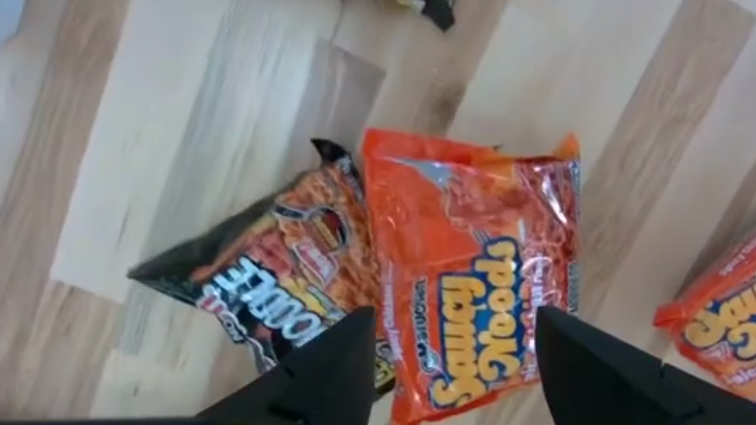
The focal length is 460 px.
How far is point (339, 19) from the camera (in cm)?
23.9
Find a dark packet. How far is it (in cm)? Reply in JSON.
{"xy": [276, 271], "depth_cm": 21.5}
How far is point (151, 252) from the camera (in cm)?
26.1
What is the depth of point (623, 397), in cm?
6.9
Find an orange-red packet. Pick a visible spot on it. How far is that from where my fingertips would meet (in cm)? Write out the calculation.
Where the fingertips would meet: pixel (456, 329), depth ~ 11.0 cm
Orange-red packet: pixel (474, 208), depth ~ 21.8 cm
Ahead = object depth - fingertip depth = 21.8 - 11.0 = 10.8 cm
Right of the fingertips ~ 1.8 cm
Down from the fingertips ~ -3.9 cm
Distance = sqrt(ahead**2 + right**2 + down**2) = sqrt(10.8**2 + 1.8**2 + (-3.9)**2) = 11.6 cm
